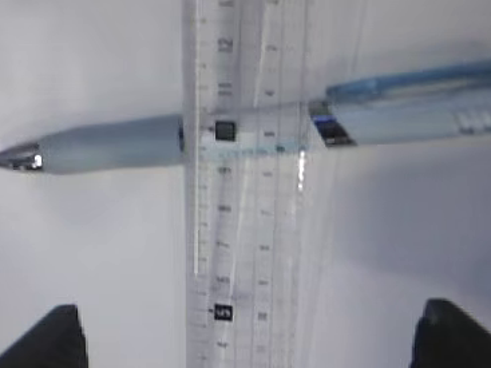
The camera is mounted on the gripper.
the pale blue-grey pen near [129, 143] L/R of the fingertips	Left
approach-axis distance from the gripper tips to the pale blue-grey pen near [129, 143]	58 mm
